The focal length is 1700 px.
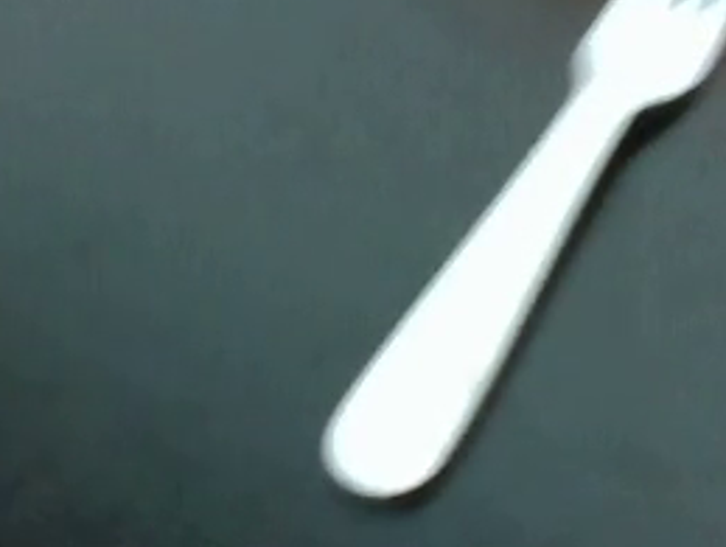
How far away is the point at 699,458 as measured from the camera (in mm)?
324

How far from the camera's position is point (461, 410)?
1.070ft

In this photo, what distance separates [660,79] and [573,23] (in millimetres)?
28

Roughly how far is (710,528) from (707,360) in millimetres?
37

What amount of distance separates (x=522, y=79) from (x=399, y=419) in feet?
0.310

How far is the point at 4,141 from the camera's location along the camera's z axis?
0.379m

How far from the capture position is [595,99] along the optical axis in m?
0.367

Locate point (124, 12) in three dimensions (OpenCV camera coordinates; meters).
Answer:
(-0.056, -0.061, 0.400)

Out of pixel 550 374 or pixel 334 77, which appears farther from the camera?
pixel 334 77

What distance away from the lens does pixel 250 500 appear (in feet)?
1.066

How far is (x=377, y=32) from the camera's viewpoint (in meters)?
0.391

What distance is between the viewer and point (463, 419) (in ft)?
1.071

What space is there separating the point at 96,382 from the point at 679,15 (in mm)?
153

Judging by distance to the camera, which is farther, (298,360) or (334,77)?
(334,77)

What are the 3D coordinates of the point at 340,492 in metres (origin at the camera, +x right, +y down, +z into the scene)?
(-0.004, 0.042, 0.325)

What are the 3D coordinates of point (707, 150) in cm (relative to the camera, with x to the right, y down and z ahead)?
(7.3, -2.6, 36.6)

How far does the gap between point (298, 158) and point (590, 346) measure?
78 millimetres

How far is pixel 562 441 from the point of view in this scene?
0.328 meters

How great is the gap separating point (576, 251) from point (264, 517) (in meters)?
0.086

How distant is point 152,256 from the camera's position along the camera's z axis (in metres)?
0.359
